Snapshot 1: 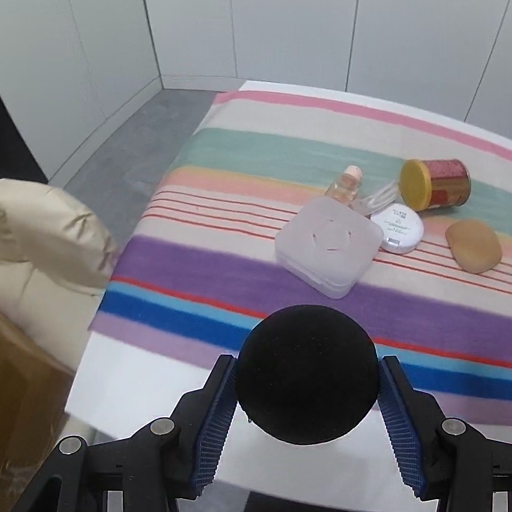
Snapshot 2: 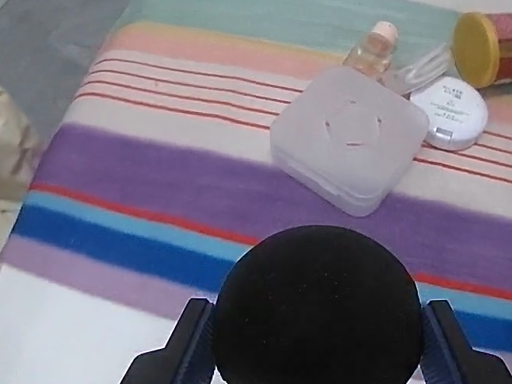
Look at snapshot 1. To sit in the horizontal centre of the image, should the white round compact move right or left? left
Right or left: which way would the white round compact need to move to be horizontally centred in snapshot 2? left
